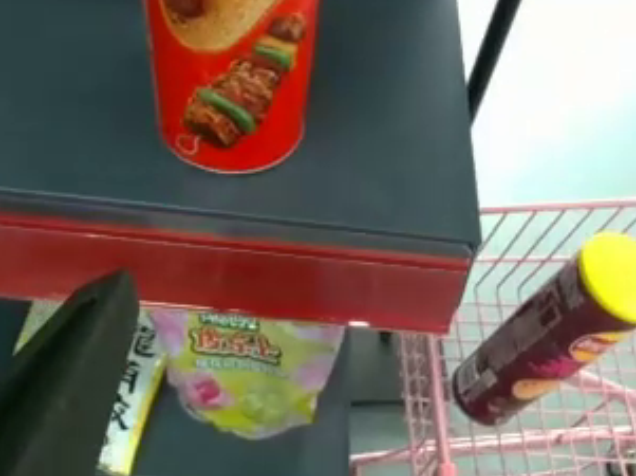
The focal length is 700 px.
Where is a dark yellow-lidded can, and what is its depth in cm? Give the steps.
Pixel: (556, 333)
Opposite edges: (534, 294), (582, 367)
Size in the image = √((582 − 534)² + (367 − 294)²) = 87 px
Physical size ≈ 6.3 cm
Distance = focal length × physical size ÷ size in the image = 700 × 6.3 ÷ 87 = 50.7 cm
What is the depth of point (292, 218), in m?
0.29
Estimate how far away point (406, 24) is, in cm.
37.5
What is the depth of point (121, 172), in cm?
29.6
